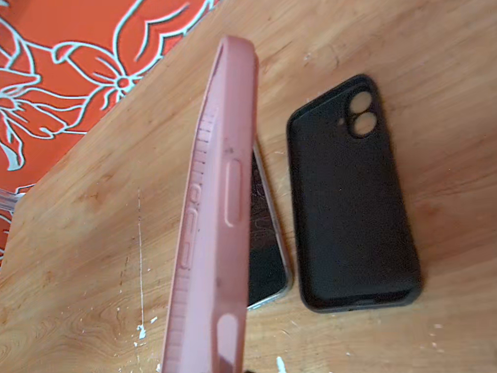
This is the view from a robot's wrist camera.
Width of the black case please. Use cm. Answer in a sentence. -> That'd be about 7.4 centimetres.
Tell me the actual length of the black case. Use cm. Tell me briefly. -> close to 15.2 centimetres
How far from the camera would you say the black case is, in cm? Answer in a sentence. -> It's about 20.6 centimetres away.
